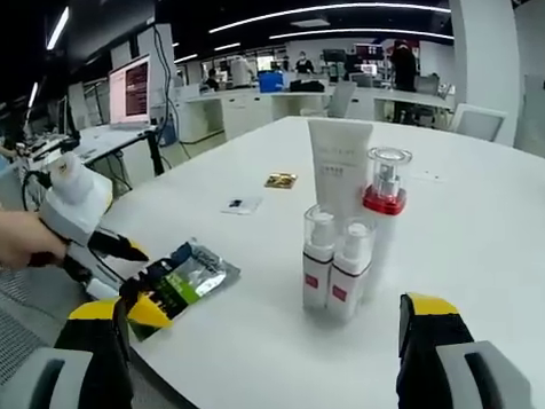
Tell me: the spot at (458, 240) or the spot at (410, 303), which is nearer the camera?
spot at (410, 303)
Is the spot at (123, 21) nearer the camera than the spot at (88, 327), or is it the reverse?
spot at (88, 327)
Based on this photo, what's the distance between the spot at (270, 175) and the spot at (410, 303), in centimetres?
50.7
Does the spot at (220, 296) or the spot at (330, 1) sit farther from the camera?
spot at (330, 1)
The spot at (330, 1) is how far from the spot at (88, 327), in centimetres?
548.0
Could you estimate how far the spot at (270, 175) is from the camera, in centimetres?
58.0
